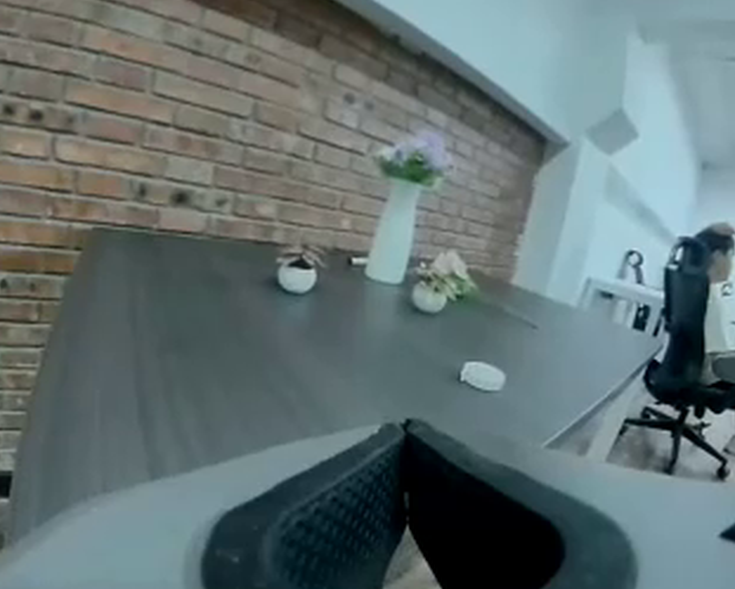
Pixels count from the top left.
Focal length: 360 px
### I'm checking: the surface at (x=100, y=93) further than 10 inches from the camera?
yes

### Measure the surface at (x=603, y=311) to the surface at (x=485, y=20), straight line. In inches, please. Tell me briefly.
Looks like 97.7 inches.

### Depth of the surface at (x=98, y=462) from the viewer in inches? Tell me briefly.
I'd say 7.3 inches.

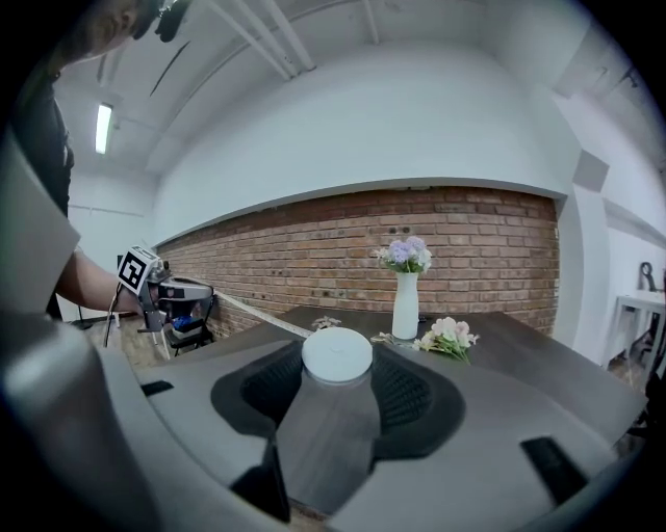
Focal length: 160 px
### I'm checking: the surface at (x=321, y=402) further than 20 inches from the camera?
no

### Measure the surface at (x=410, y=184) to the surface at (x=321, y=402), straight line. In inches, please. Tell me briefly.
Looks like 35.5 inches.

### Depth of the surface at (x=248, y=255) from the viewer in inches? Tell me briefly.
I'd say 44.7 inches.

